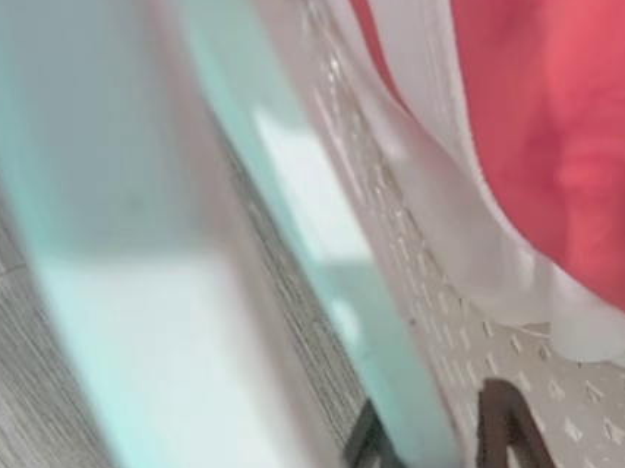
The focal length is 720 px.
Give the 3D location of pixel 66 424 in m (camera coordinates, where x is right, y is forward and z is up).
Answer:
(-0.084, 0.264, -0.067)

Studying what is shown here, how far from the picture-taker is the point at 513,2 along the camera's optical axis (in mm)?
118

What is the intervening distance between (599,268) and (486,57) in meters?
0.047

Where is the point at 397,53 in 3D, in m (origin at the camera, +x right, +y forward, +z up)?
(0.015, 0.125, 0.030)

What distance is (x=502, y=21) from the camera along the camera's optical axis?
119 mm

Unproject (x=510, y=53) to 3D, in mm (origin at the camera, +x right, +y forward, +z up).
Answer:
(33, 120, 31)

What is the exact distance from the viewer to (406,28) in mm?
123

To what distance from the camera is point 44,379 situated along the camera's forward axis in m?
0.261

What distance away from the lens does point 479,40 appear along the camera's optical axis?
0.393 feet

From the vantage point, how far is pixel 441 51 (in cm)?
12.1

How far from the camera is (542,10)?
0.118 m

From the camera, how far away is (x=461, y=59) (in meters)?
0.121

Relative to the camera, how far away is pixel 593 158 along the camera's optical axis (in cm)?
12.6
